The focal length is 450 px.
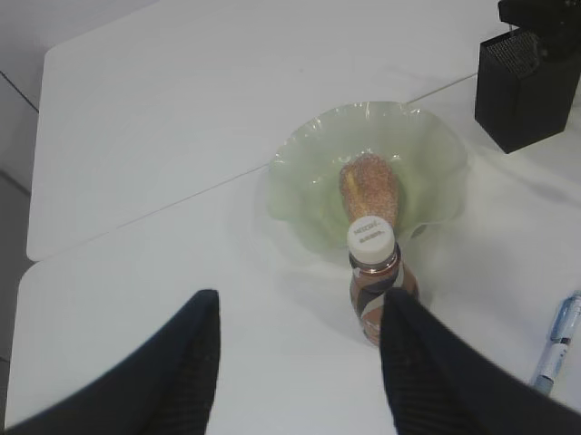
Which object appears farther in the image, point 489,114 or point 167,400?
point 489,114

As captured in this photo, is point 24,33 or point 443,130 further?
point 24,33

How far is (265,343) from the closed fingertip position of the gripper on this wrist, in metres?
0.352

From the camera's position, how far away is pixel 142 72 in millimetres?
829

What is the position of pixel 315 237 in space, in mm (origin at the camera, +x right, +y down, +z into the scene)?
(25, 37, 475)

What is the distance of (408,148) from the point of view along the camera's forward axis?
53.0 cm

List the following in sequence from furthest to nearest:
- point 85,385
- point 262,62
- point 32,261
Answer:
point 262,62
point 32,261
point 85,385

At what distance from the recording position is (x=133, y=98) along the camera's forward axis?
0.787 m

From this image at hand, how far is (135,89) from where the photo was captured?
80.4cm

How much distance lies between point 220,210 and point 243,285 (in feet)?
0.393

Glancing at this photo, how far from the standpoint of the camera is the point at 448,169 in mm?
476

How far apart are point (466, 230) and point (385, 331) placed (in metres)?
0.389

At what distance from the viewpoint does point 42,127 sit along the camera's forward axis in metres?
0.812

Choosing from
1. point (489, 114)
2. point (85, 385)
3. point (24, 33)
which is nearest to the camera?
point (85, 385)

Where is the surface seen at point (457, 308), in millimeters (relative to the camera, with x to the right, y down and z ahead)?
(157, 100, 423)

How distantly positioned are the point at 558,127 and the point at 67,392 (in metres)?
0.609

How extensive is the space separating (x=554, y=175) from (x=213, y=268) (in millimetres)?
389

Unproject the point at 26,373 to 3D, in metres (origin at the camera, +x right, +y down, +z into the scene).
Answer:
(-0.300, 0.194, 0.511)

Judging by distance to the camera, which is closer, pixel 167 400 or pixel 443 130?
pixel 167 400

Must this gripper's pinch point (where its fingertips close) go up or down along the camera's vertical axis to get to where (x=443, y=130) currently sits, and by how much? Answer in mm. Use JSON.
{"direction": "up", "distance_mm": 112}

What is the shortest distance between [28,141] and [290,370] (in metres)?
1.005

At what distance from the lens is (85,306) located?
0.544m

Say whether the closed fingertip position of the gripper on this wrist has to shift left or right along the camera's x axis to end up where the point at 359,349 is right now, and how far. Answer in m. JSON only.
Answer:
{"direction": "right", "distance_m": 0.062}

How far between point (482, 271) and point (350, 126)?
22.9cm

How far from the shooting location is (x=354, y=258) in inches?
12.54

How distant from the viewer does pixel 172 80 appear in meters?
0.790

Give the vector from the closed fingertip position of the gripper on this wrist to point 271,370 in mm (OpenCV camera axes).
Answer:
(-21, 131, 315)
